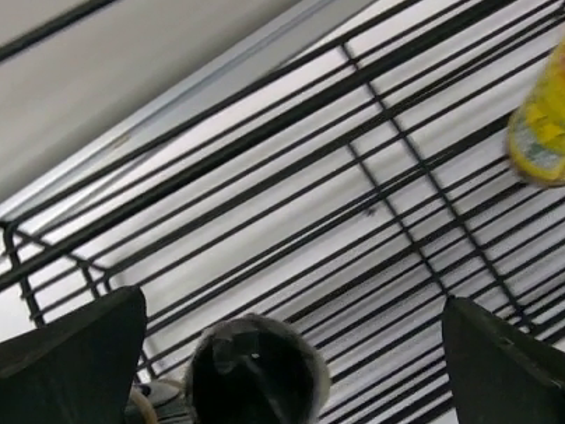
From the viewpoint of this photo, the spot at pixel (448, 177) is seventeen inches away.
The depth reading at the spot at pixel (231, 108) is nineteen inches.
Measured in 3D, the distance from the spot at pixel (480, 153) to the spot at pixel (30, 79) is thirteen inches.
